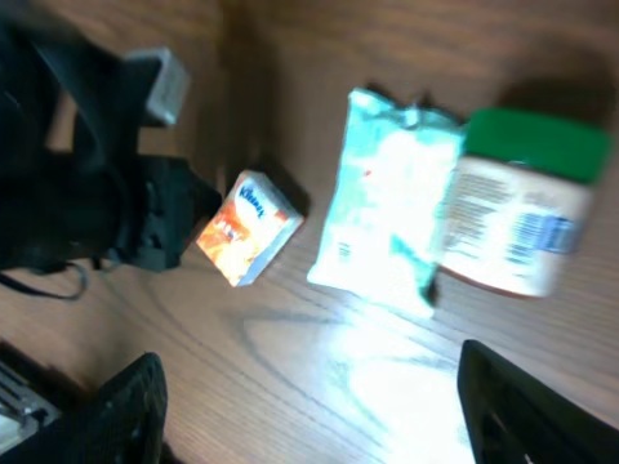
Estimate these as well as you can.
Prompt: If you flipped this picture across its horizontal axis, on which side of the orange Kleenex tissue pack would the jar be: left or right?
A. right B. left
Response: A.

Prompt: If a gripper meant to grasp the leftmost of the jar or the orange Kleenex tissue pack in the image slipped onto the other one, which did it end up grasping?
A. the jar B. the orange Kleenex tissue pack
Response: A.

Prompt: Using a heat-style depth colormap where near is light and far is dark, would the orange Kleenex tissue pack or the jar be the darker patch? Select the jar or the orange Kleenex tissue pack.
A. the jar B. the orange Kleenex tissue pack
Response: B.

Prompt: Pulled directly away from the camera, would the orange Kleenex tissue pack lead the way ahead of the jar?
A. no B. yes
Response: B.

